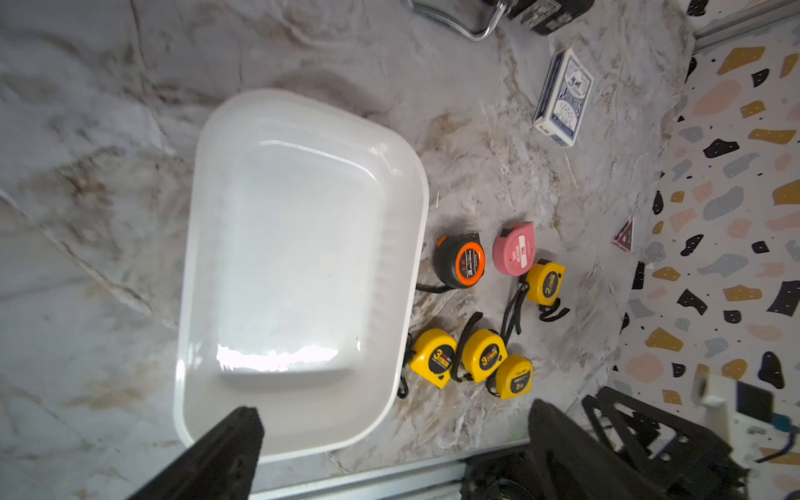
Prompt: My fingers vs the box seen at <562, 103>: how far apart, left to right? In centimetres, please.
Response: 21.2 cm to the right

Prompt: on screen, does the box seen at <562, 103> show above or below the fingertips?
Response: Above

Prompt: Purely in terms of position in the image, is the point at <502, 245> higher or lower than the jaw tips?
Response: Higher

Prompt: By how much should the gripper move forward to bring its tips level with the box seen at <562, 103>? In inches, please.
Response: Approx. 13.3 in

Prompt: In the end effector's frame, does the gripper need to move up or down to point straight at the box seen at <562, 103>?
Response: Up

